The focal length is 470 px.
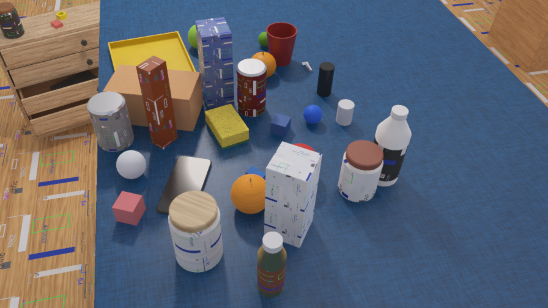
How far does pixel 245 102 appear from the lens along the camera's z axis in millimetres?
1060

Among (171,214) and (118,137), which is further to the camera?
(118,137)

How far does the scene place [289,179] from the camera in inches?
28.82

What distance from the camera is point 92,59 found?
219.9 centimetres

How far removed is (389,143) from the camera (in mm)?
874

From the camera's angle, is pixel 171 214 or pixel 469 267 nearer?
pixel 171 214

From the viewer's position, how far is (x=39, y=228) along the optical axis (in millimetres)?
1959

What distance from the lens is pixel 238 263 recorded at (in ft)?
2.69

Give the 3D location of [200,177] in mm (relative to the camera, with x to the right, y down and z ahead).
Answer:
(-146, 47, 946)

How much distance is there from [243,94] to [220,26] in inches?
6.00

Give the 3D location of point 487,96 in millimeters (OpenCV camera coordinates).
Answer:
(531, -144, 1177)

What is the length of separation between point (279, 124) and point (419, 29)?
62.9cm

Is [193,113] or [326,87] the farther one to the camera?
[326,87]

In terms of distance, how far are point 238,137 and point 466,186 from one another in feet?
1.58

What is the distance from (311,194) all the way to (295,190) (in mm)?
47

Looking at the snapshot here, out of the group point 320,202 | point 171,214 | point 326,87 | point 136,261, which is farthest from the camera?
point 326,87

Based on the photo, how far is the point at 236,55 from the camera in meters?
1.27

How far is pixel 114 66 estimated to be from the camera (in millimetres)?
1184

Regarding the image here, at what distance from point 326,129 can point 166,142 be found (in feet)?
1.17

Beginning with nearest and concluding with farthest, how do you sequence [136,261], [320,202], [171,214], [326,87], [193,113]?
[171,214]
[136,261]
[320,202]
[193,113]
[326,87]

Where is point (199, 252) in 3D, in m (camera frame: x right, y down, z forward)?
(-0.120, 0.157, 0.757)

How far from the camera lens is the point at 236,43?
1310 millimetres

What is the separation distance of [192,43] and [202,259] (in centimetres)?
67.5
